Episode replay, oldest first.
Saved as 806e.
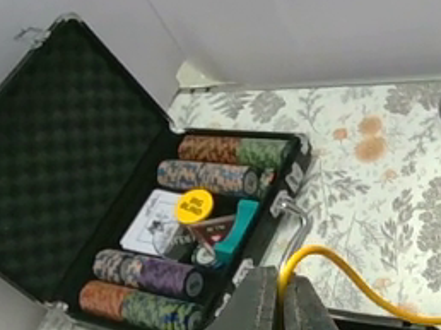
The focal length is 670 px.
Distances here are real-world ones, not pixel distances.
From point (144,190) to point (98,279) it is 5 in.
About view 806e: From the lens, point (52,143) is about 32 in away.
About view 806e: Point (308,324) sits 4 in from the camera.
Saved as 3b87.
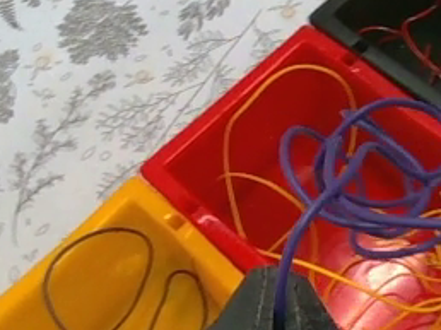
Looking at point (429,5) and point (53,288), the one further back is point (429,5).
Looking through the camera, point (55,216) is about 16 in away.
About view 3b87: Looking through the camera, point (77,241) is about 12 in away.
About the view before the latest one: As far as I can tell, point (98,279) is 32 in from the camera.
